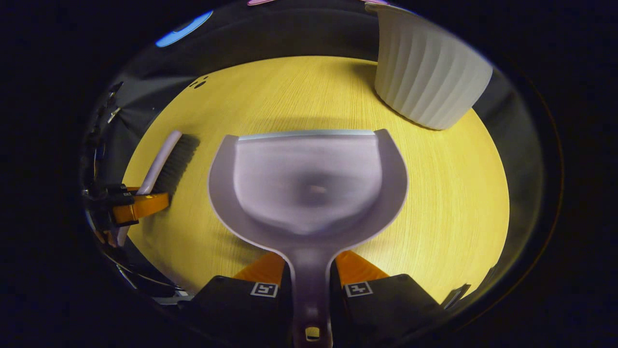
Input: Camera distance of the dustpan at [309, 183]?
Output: 6.5 in
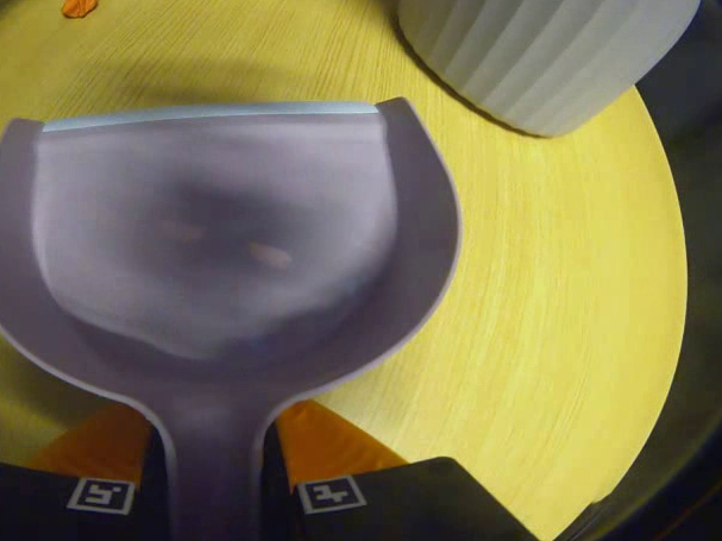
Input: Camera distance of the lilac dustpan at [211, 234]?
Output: 5.9 in
